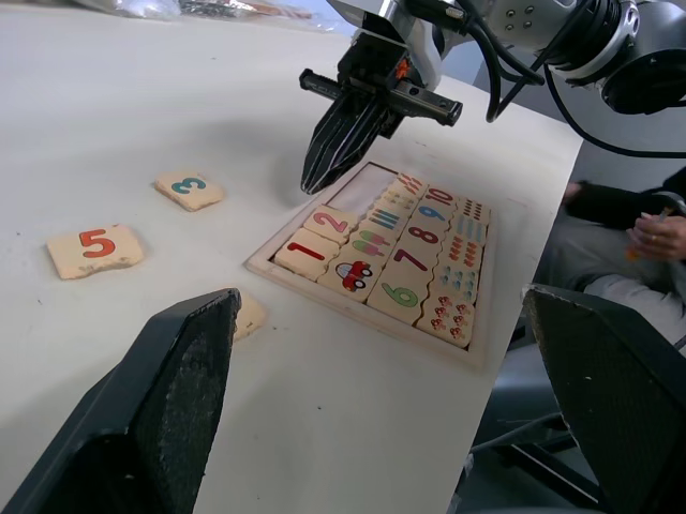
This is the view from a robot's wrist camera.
Operator: distance camera point (286,233)
In cm, please. Round it.
Robot: 25
Operator: How far does the camera sit from point (616,39), in cm? Round it.
Robot: 30
Operator: How far back from the lens is point (161,198), in cm? Round it.
Robot: 25
Operator: dist point (433,181) to point (161,198), in cm? Round it.
Robot: 24
Operator: From this vantage point, how far off is point (393,49), in cm? Round it.
Robot: 25
Operator: Check whether the distance from the camera to point (433,181) exceeds 20 cm. Answer yes or no.
Robot: yes
